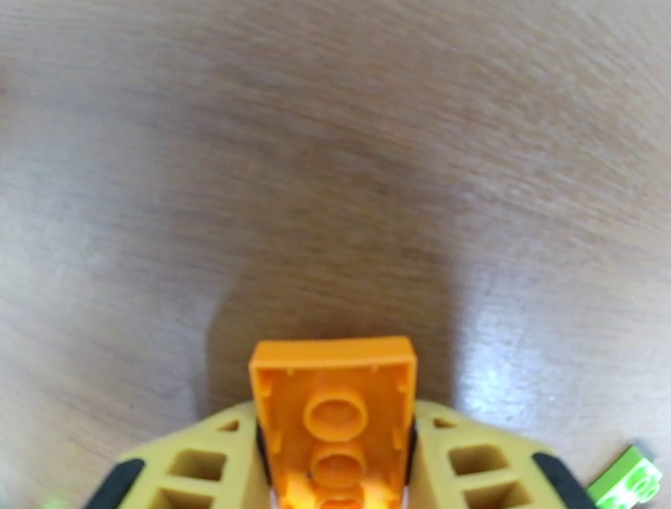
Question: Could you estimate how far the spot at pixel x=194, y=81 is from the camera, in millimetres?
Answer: ~75 millimetres

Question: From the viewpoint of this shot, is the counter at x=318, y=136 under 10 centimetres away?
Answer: yes

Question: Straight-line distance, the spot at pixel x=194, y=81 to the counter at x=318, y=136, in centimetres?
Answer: ~2.8 centimetres

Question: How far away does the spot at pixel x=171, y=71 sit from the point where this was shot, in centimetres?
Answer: ~7.5 centimetres

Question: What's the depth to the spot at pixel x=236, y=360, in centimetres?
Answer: ~9.2 centimetres

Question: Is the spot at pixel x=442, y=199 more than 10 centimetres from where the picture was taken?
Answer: no

